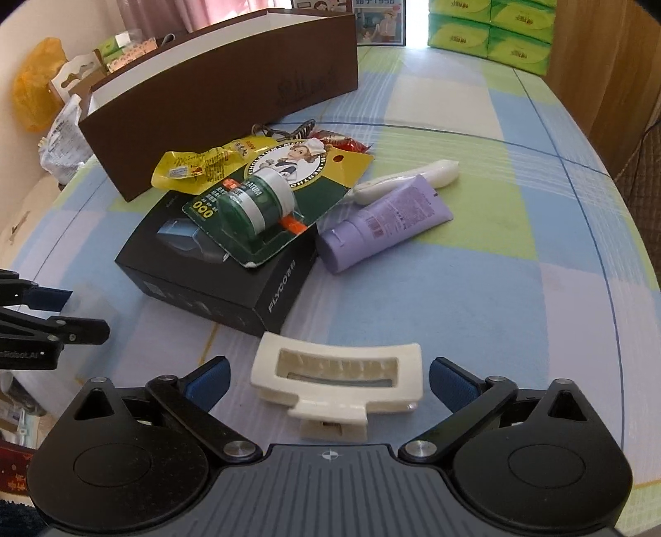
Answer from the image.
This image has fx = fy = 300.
depth check: the yellow snack packet located at (198, 167) vs the white tube located at (408, 176), which is farther
A. the white tube
B. the yellow snack packet
A.
Give the depth of the checked tablecloth located at (495, 289) relative to the camera.
A. 370 millimeters
B. 191 millimeters
B.
Hey, which is nearer the camera, the purple tube located at (383, 220) or the green balm blister card located at (269, 203)?
A. the green balm blister card
B. the purple tube
A.
From the camera, how far is the large brown open box located at (223, 83)?
A. 262 millimeters
B. 372 millimeters
A.
what is distance of the surface at (217, 158) to the camera
A. 358 millimeters
B. 120 millimeters
C. 618 millimeters
D. 207 millimeters
D.
Work out how far the black box located at (215, 269) is from the yellow snack packet located at (198, 167).
A. 190 millimeters
B. 813 millimeters
C. 393 millimeters
D. 92 millimeters
D.
How far from the large brown open box located at (223, 83) is the purple tube located at (383, 220)?
A. 112 millimeters
B. 233 millimeters
C. 482 millimeters
B.
